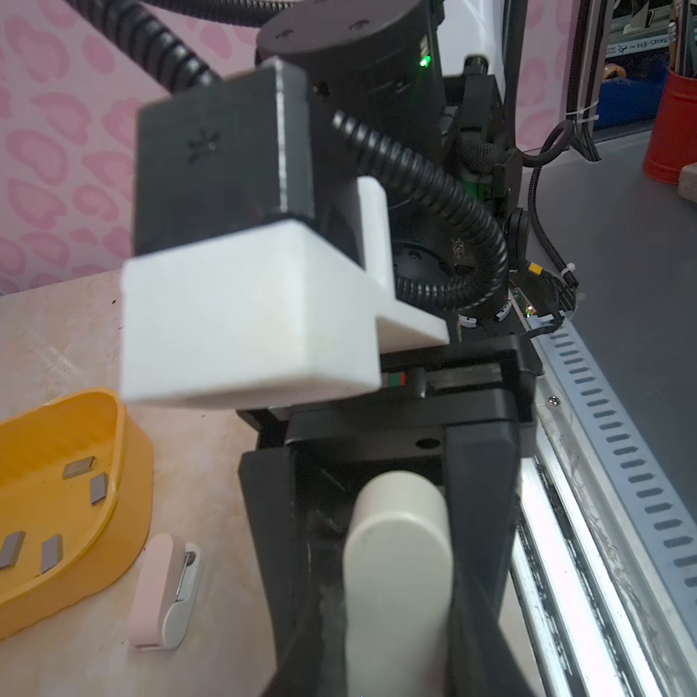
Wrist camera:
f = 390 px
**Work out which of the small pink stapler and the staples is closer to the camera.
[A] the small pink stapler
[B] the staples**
[A]

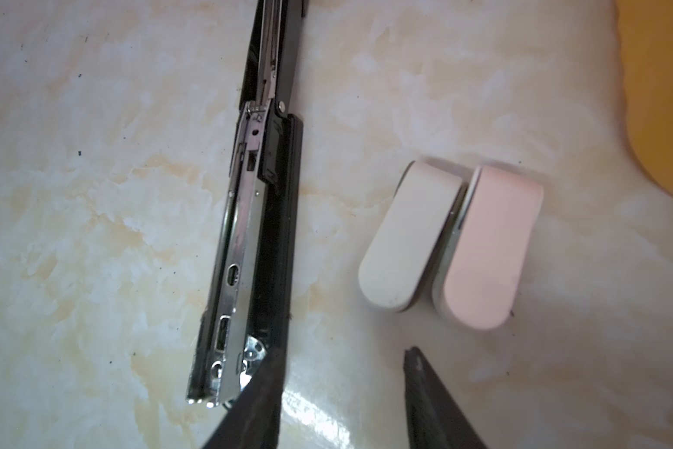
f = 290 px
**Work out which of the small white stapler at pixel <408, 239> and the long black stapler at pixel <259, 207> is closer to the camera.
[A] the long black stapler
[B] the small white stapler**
[B]

